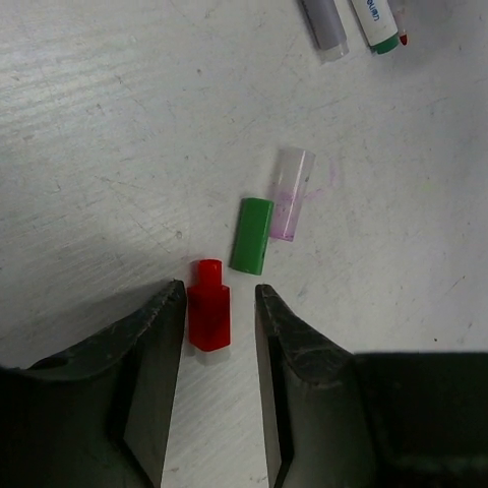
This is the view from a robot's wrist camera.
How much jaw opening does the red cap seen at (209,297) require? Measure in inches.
0.6 in.
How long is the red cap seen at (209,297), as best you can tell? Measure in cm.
3.5 cm.
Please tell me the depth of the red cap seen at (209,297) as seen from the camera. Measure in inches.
5.8 in.
